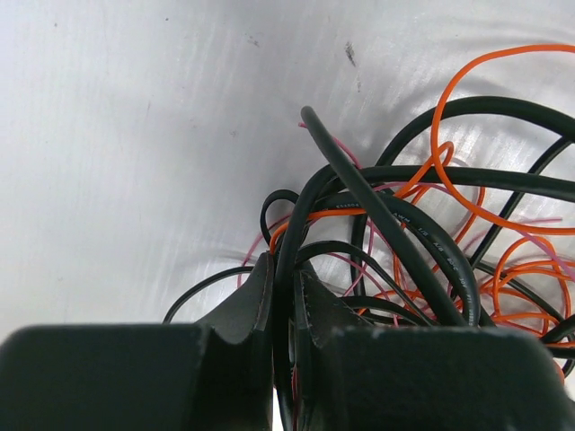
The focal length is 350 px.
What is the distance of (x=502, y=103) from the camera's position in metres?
0.11

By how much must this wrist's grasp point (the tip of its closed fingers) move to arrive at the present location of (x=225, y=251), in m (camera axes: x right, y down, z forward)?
(-0.021, -0.005, 0.010)

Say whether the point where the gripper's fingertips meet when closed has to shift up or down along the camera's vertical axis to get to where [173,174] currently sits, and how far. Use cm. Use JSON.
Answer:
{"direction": "up", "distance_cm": 3.8}

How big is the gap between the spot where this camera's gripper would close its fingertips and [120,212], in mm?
71

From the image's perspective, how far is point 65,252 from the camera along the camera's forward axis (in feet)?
0.56

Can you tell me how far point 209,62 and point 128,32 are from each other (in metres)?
0.03

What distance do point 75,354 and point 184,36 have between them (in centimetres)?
12.1

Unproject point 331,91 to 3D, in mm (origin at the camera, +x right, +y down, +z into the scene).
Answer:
(20, -48, 125)

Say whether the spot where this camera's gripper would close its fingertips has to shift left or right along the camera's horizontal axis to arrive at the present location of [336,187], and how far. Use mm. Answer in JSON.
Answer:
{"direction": "right", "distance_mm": 23}

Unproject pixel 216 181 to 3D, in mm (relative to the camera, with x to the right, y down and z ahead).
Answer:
(-24, -18, 145)

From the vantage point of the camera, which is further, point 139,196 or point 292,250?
point 139,196

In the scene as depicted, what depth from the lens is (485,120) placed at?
4.85 inches

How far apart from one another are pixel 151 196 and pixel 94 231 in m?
0.04

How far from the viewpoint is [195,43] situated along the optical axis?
124mm

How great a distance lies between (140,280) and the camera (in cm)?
17.2

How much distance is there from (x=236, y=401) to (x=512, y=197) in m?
0.13

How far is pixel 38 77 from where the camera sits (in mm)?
136

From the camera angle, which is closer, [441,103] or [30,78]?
[441,103]

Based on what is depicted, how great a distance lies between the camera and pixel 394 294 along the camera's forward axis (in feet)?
0.52

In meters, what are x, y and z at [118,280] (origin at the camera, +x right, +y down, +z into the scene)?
(-0.077, 0.027, 0.173)

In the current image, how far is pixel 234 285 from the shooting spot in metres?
0.17

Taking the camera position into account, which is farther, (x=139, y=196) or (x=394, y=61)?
(x=139, y=196)

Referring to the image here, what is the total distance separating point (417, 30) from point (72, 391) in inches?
5.20

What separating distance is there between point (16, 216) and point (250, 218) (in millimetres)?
109

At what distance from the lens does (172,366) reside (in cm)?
3.2
